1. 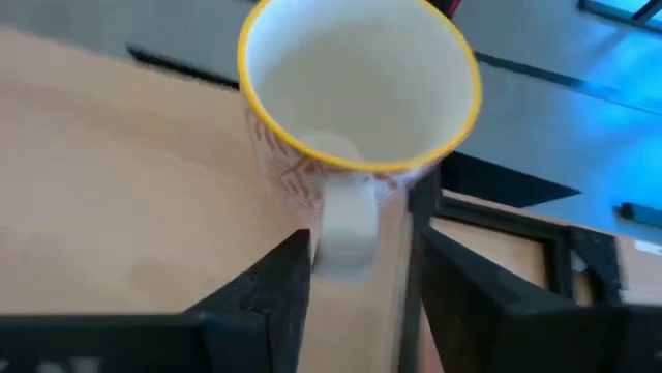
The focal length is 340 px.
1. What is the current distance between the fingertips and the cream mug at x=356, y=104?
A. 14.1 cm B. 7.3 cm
B. 7.3 cm
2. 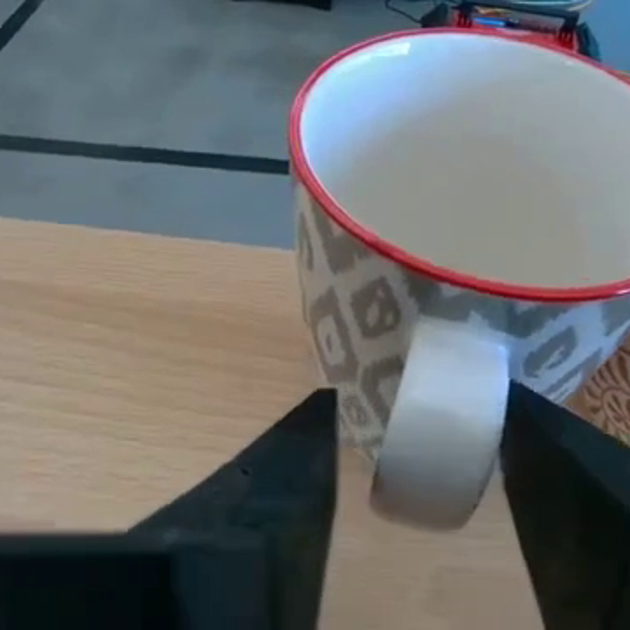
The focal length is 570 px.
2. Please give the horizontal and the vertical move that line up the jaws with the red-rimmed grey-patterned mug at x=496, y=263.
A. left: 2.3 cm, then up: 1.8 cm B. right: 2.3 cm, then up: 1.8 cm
B. right: 2.3 cm, then up: 1.8 cm
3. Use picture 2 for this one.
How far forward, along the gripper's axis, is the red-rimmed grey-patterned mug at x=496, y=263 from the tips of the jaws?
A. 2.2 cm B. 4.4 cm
B. 4.4 cm
